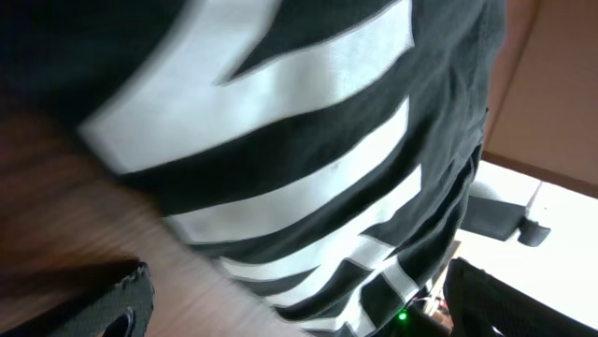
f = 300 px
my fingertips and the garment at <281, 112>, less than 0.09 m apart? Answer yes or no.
Yes.
